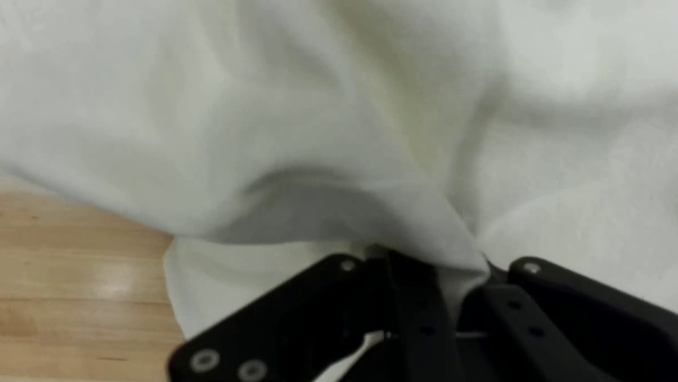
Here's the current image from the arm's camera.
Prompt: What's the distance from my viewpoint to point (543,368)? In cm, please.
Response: The camera is 7 cm from point (543,368).

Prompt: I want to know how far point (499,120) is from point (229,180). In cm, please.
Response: 11 cm

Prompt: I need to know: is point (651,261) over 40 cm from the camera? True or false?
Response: false

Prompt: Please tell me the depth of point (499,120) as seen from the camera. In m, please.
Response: Roughly 0.17 m from the viewpoint.

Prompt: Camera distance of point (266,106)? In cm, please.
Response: Around 16 cm.

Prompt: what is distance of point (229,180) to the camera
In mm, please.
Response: 158 mm.

